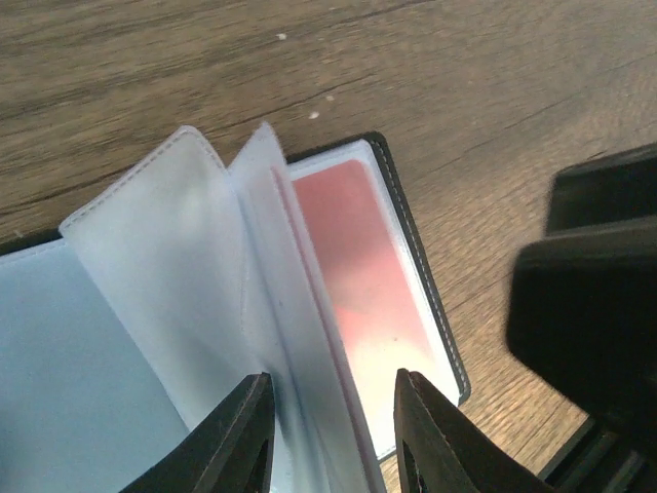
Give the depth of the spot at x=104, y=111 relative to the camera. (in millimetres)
109
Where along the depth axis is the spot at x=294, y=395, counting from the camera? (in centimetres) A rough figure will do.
10
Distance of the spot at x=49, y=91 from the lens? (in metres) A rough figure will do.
0.10
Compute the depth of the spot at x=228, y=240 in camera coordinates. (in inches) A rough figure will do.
5
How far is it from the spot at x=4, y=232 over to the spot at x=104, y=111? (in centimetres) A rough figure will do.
4
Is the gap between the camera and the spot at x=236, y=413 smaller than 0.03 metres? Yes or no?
No.
